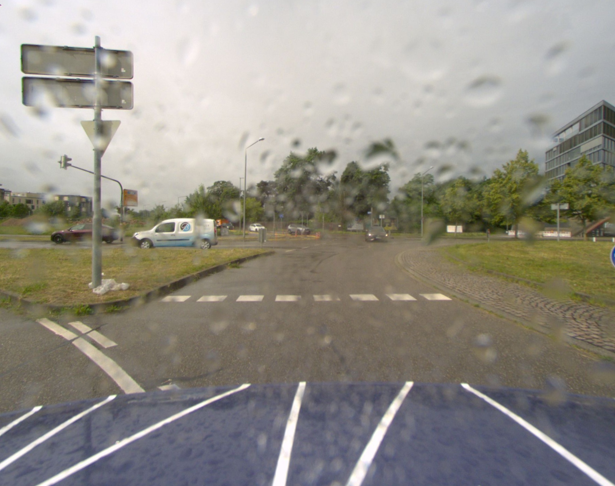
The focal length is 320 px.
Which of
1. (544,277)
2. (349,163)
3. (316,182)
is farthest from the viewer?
(316,182)

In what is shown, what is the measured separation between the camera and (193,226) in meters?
17.6

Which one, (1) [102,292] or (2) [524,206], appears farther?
(2) [524,206]

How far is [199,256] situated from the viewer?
13487mm

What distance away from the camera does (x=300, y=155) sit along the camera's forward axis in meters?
72.5

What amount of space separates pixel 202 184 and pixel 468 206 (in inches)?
1488

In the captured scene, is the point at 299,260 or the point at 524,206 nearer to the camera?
the point at 299,260

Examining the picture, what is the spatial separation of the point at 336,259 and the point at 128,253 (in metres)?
9.30

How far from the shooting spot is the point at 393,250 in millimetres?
18920

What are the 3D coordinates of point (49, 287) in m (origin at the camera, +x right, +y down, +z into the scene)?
(-5.68, 0.96, 6.95)

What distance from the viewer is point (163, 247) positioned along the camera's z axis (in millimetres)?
17182

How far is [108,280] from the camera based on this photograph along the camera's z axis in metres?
7.86

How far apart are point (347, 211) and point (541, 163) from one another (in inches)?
1200

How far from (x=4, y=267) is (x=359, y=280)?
11.0 m

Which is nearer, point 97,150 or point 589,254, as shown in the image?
point 97,150

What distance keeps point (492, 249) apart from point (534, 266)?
6.86 metres

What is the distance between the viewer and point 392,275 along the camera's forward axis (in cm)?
990

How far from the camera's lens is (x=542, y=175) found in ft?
153

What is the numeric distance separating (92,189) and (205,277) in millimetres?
4024

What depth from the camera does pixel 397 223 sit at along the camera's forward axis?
214 ft

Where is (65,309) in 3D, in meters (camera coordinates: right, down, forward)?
(-4.14, 1.13, 5.43)

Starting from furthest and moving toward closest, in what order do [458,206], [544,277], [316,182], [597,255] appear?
[316,182] > [458,206] > [597,255] > [544,277]

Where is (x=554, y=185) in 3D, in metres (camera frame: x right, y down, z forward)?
(37.09, -8.72, 47.77)
